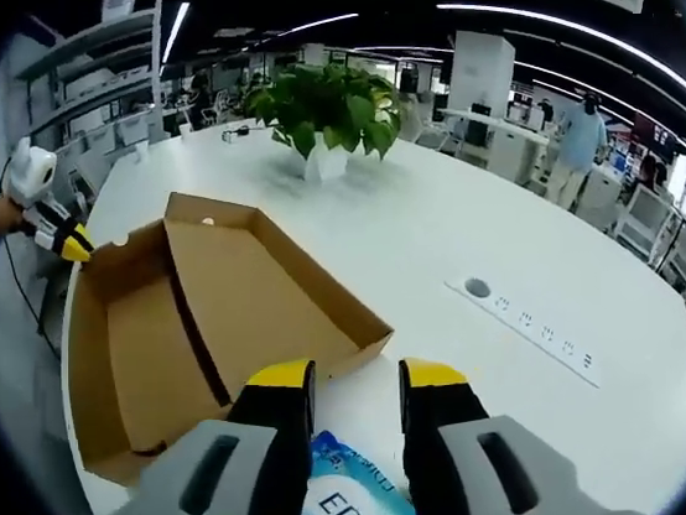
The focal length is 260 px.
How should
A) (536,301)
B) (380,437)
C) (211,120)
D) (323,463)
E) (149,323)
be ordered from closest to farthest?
(323,463) → (380,437) → (149,323) → (536,301) → (211,120)

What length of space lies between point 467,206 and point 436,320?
1.174 ft

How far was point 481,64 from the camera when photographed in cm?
354.7

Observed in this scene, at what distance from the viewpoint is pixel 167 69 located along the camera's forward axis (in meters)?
3.930

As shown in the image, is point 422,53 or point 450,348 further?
point 422,53

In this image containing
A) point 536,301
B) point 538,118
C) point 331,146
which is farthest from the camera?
point 538,118

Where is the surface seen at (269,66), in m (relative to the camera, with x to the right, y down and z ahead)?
(-1.861, -4.585, 4.893)

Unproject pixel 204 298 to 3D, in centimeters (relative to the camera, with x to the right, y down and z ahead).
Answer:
(-12.6, 3.9, 21.3)

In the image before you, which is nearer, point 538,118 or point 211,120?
point 538,118

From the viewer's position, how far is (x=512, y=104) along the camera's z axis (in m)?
3.842

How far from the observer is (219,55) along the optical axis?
4.342 metres

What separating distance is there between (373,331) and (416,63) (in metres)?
6.447

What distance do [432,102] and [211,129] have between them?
474.1 cm

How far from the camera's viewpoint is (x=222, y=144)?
952 millimetres

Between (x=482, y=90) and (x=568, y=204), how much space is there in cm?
351.4

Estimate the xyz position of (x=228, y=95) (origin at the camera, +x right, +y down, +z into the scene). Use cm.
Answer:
(-262.2, -356.0, 461.5)

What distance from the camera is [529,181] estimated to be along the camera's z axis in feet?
8.108

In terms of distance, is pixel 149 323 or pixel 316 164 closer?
pixel 149 323

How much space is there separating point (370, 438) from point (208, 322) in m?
0.172

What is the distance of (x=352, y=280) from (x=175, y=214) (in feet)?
0.892

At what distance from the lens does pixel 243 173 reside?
0.661 m

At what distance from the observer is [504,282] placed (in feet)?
1.141

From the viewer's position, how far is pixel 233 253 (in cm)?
31.9
